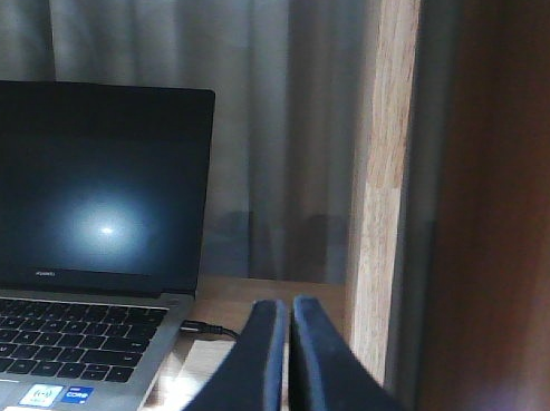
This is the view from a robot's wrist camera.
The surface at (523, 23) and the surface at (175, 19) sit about 373 millimeters from each other.
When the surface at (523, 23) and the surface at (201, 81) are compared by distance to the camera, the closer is the surface at (523, 23).
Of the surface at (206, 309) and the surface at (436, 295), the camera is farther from the surface at (436, 295).
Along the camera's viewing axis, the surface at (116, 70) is 657 millimeters out.
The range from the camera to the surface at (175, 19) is 640 millimeters.
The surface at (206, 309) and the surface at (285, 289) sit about 98 millimeters from each other.
